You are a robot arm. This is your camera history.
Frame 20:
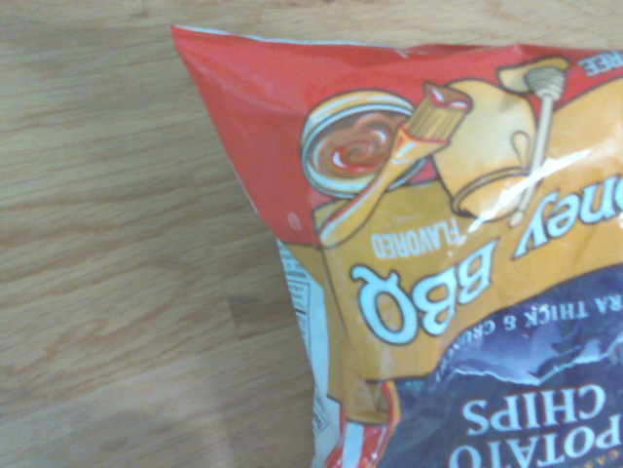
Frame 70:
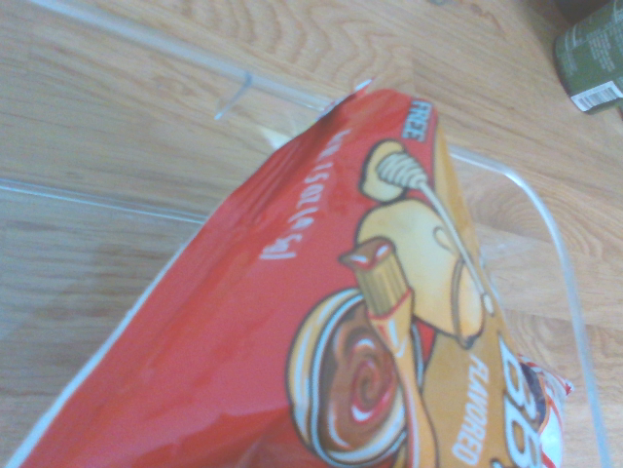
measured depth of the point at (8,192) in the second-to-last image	17 centimeters
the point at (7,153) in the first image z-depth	18 centimeters
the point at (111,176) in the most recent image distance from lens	23 centimeters
